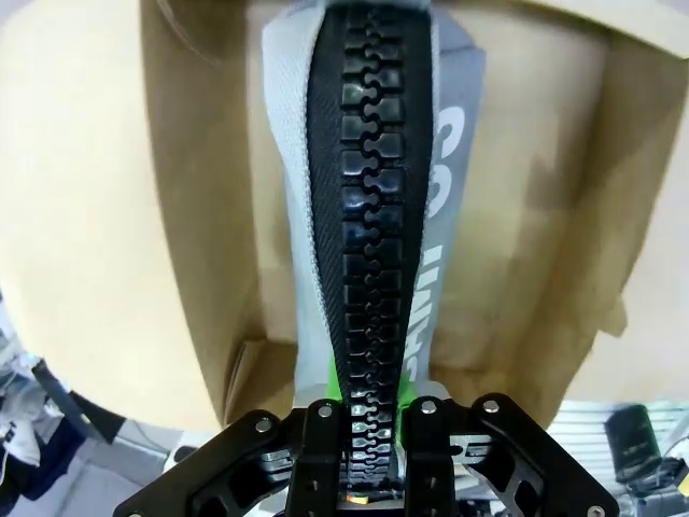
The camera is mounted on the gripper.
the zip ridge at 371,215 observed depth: 8.3 centimeters
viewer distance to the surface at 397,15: 6.6 centimeters
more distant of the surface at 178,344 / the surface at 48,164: The surface at 178,344
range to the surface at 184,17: 11.6 centimeters
